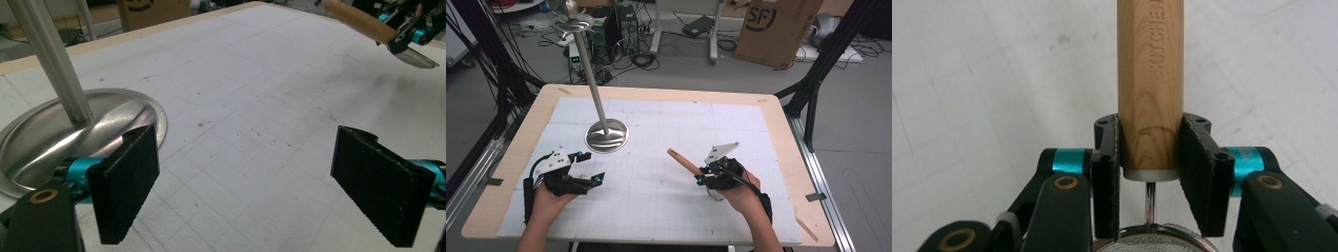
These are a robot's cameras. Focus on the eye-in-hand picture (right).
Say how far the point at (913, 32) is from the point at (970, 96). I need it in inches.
Roughly 2.9 inches.
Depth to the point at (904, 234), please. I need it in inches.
5.8 inches.
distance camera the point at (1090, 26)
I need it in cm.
Maybe 19.7 centimeters.
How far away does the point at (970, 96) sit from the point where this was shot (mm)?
178 millimeters or so.
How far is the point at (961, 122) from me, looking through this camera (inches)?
About 6.7 inches from the camera.
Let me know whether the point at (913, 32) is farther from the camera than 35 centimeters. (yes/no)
No
